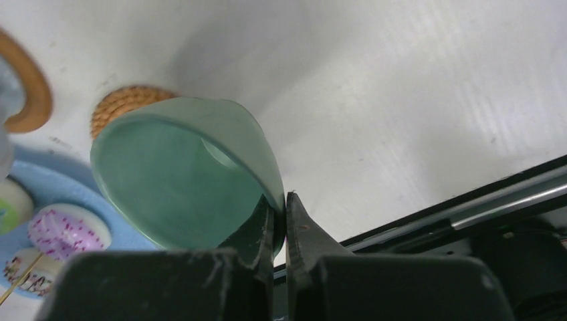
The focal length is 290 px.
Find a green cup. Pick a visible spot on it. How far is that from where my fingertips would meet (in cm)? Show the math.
Where the fingertips would meet: at (281, 197), depth ≈ 14.9 cm
Green cup: at (186, 170), depth ≈ 17.6 cm
Ahead = object depth − fingertip depth = 17.6 − 14.9 = 2.7 cm
Right of the fingertips ≈ -5.8 cm
Down from the fingertips ≈ -1.3 cm
Straight-line distance = √(ahead² + right² + down²) = √(2.7² + (-5.8)² + (-1.3)²) = 6.5 cm
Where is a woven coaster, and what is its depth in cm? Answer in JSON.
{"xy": [128, 98], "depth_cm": 20.3}
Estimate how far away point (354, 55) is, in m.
0.175
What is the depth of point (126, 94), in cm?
20.3
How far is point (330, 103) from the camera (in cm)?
19.6
